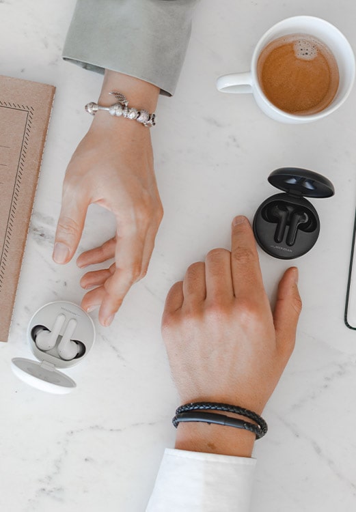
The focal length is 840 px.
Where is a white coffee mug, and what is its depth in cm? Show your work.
Pixel: (283, 31)
Edge pixels: (221, 91), (349, 44)
Size in the image = √((349 - 221)² + (91 - 44)²) = 136 px
True size ≈ 10.9 cm
Depth = focal length · true size / size in the image = 840 · 10.9 / 136 = 67.3 cm
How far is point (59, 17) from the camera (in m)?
0.710
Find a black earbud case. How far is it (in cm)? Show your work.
Pixel: (290, 213)
Edge pixels: (275, 257), (307, 170)
Size in the image = √((307 - 275)² + (257 - 170)²) = 93 px
True size ≈ 7.7 cm
Depth = focal length · true size / size in the image = 840 · 7.7 / 93 = 69.5 cm
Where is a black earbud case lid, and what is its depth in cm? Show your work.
Pixel: (301, 182)
Edge pixels: (269, 175), (334, 190)
Size in the image = √((334 - 269)² + (190 - 175)²) = 67 px
True size ≈ 5.4 cm
Depth = focal length · true size / size in the image = 840 · 5.4 / 67 = 67.7 cm
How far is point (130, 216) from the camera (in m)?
0.653
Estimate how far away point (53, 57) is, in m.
0.707
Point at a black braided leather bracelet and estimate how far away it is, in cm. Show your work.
Pixel: (220, 418)
Edge pixels: (176, 409), (266, 424)
Size in the image = √((266 - 176)² + (424 - 409)²) = 91 px
True size ≈ 7.1 cm
Depth = focal length · true size / size in the image = 840 · 7.1 / 91 = 65.5 cm
